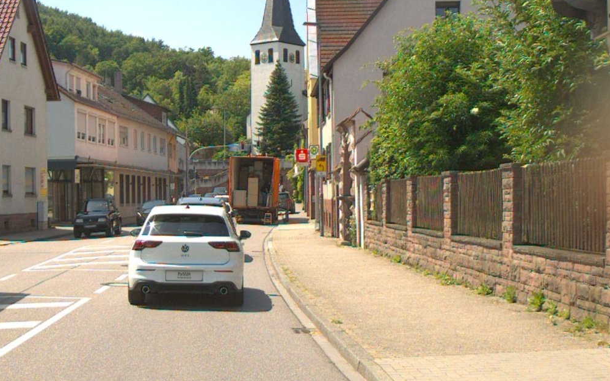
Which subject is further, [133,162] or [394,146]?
[133,162]

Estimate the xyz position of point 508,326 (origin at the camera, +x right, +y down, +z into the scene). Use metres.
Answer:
(2.24, 1.44, 11.21)

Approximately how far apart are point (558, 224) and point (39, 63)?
41.7 meters

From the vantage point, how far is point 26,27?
48.2 m

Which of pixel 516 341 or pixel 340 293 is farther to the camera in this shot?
pixel 340 293

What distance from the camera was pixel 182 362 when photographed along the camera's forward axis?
366 inches

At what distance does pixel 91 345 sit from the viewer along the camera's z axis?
33.6 feet

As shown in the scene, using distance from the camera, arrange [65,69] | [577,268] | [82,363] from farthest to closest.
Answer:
[65,69] → [577,268] → [82,363]

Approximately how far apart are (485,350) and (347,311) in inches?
149

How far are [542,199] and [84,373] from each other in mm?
6919

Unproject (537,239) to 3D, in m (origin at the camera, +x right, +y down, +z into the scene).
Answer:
(3.06, 0.61, 13.38)

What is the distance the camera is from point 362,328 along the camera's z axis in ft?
37.6

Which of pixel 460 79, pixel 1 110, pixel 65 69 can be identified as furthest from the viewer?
pixel 65 69

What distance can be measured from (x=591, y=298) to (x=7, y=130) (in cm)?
3817

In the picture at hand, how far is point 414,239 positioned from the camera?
68.6 feet

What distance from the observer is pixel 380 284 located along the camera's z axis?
680 inches

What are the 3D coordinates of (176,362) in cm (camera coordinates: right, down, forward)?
(-122, 156, 925)

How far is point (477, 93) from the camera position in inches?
839

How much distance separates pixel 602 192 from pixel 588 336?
179cm

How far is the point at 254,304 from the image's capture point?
14.9 meters

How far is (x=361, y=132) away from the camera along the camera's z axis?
105 feet

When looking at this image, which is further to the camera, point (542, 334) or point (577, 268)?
point (577, 268)

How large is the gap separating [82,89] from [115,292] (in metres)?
47.4
